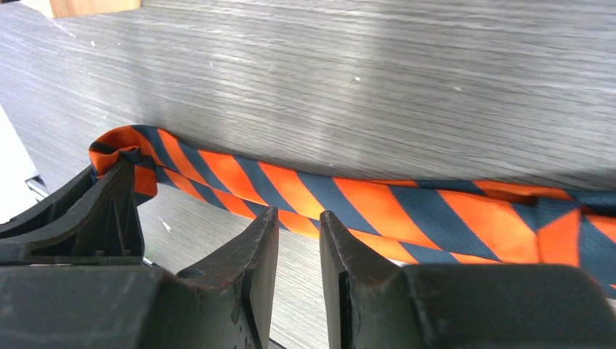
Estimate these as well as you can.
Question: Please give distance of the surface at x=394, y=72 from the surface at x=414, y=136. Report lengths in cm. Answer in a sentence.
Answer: The Euclidean distance from the surface at x=394, y=72 to the surface at x=414, y=136 measures 3.1cm.

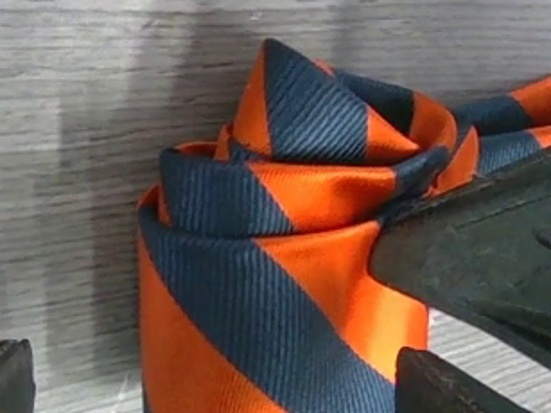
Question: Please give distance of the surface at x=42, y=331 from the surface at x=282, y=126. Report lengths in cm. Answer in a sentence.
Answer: The Euclidean distance from the surface at x=42, y=331 to the surface at x=282, y=126 measures 6.5cm.

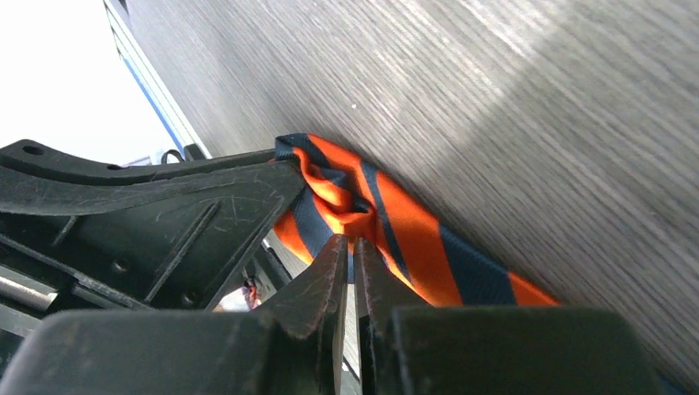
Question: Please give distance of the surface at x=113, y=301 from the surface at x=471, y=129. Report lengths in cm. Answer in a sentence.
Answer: The Euclidean distance from the surface at x=113, y=301 to the surface at x=471, y=129 measures 14.3cm.

